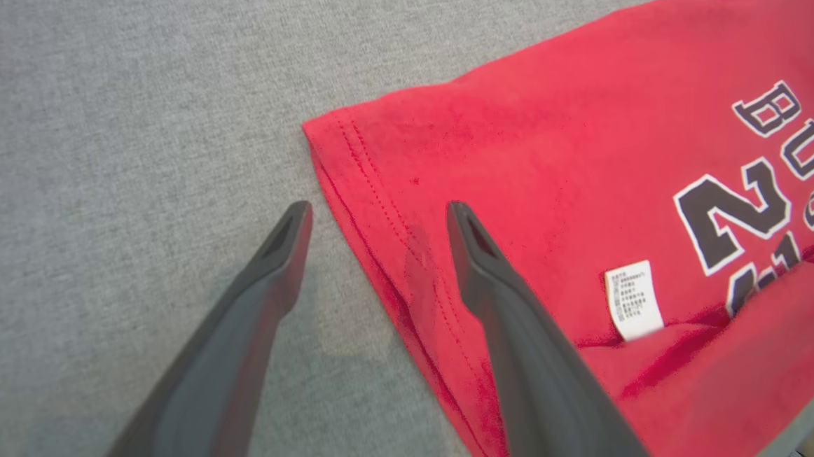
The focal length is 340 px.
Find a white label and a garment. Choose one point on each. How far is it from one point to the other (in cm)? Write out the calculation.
White label: pixel (636, 314), depth ≈ 14.8 cm
Garment: pixel (620, 144), depth ≈ 16.4 cm
Offset across the image ≈ 7.8 cm
Depth offset = 16.4 - 14.8 = 1.6 cm
Distance = √(offset across the image² + depth offset²) = √(7.8² + 1.6²) = 8.0 cm
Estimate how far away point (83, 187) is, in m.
0.12
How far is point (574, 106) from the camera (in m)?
0.16
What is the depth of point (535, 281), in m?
0.14
